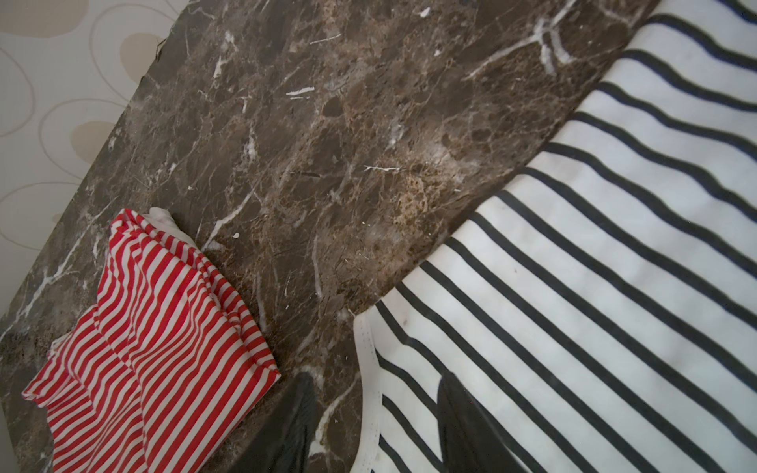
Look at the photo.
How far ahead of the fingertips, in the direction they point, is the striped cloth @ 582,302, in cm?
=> 4.3 centimeters from the fingertips.
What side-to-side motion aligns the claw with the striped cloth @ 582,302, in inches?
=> Close to 4.2 inches right.
